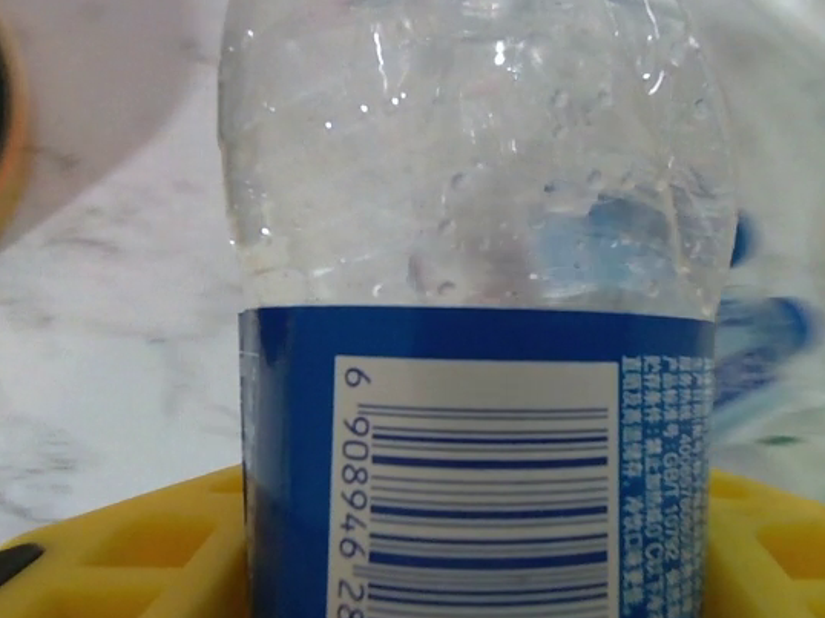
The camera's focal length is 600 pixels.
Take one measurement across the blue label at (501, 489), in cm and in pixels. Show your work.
Physical span ≈ 4.9 cm
Opposite edges: (247, 489), (706, 489)
Span in the image = 706 - 247 = 459 px
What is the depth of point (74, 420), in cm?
18.2
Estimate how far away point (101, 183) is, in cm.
20.6
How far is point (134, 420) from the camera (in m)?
0.19
